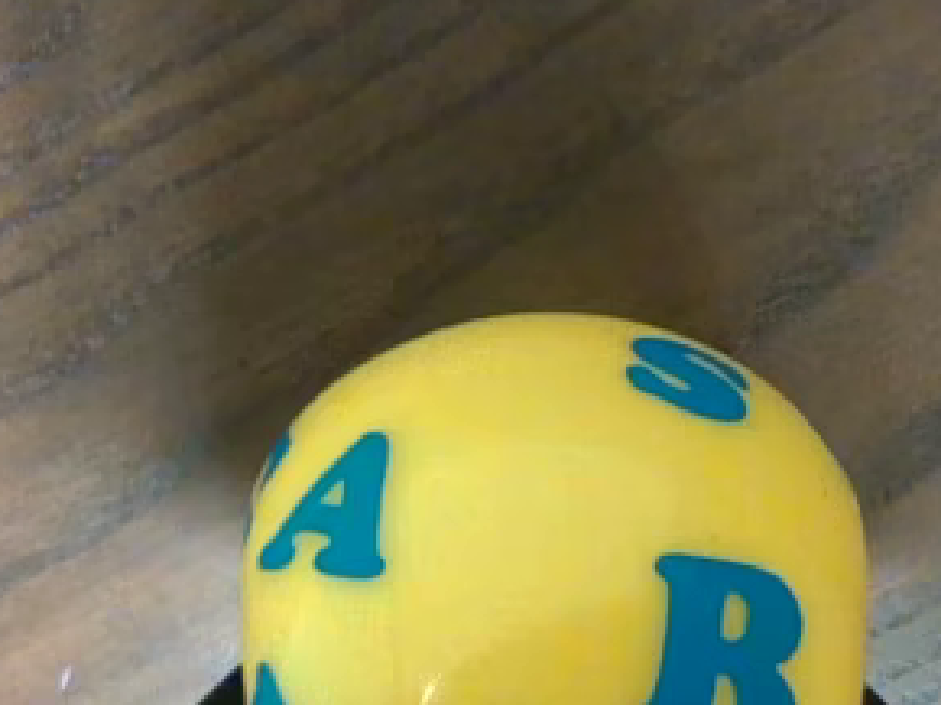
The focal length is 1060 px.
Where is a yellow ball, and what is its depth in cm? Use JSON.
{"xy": [559, 540], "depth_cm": 7.4}
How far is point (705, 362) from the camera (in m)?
0.090
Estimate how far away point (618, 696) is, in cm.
7.1
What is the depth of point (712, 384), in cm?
8.6
